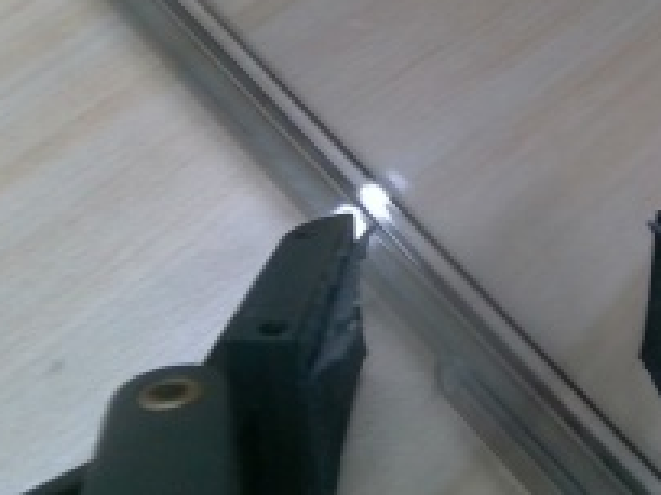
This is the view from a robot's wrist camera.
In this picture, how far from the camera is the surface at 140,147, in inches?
Approximately 5.0 inches
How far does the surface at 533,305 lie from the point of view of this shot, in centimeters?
Approximately 11.9 centimeters
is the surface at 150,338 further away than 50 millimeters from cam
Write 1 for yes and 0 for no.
1
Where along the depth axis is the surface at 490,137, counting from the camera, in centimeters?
Approximately 13.1 centimeters
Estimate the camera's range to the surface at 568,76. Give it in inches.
Approximately 5.4 inches
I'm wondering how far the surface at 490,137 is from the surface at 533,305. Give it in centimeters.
Approximately 3.4 centimeters
